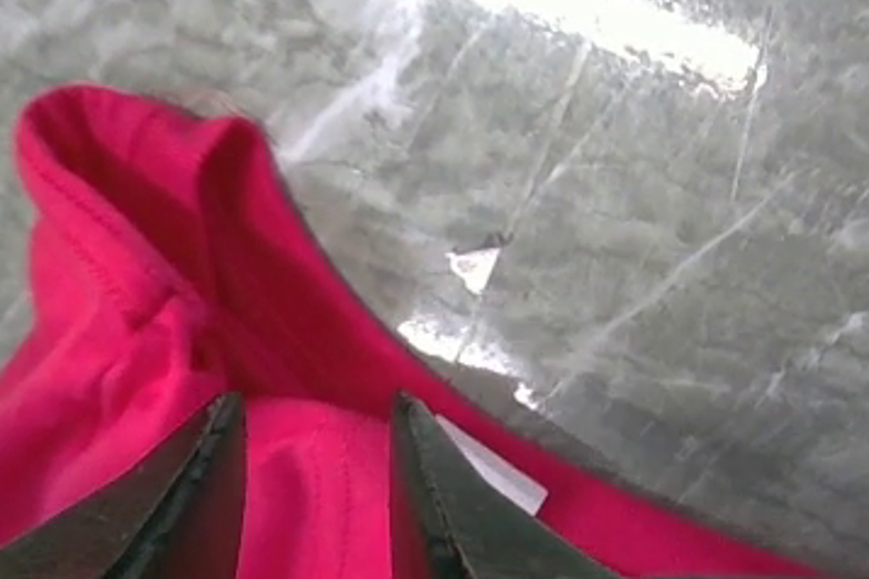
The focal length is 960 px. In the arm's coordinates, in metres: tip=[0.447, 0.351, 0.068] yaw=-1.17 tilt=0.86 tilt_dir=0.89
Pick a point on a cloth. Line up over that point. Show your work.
Cloth: pixel (186, 285)
Going straight down, the gripper lands at: (445, 360)
Gap right in the picture: about -0.038 m
Gap up in the picture: about 0.016 m
Picture right, in the arm's axes = (cos(yaw), sin(yaw)) = (cos(-1.17), sin(-1.17)) = (0.390, -0.921)
Picture up, in the arm's axes = (-sin(yaw), cos(yaw)) = (0.921, 0.390)
Move = gap right * picture right + gap up * picture up = -0.038 * (0.390, -0.921) + 0.016 * (0.921, 0.390) = (0.000, 0.041) m
Target = tip + move = (0.447, 0.351) + (0.000, 0.041) = (0.447, 0.392) m
Distance to move = sqrt(0.000^2 + 0.041^2) = 0.041 m
Lined up to begin with (within 0.02 m)? 0.041 >= 0.02, so no
